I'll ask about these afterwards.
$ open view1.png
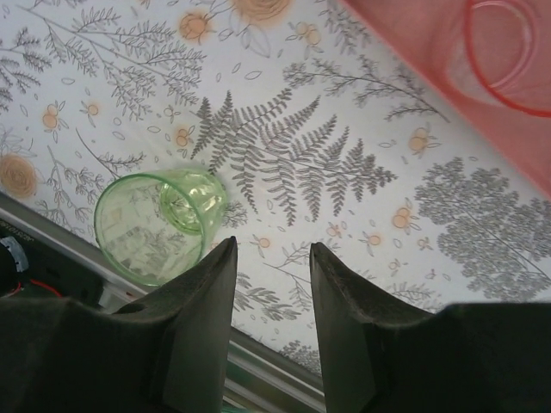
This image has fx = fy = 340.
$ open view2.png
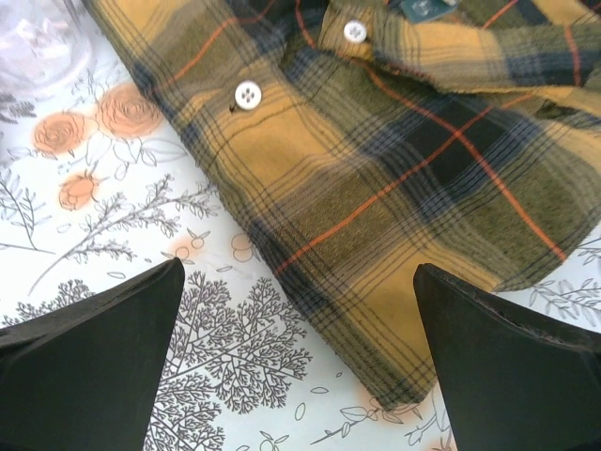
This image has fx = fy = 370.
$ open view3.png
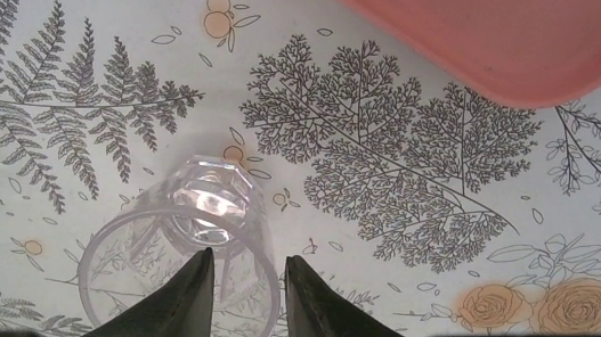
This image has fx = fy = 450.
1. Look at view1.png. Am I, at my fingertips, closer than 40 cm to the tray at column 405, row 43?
Yes.
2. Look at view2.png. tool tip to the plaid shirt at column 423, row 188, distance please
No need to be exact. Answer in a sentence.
It's 7 cm.
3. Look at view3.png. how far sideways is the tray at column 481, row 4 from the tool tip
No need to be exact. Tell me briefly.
Approximately 8 cm right.
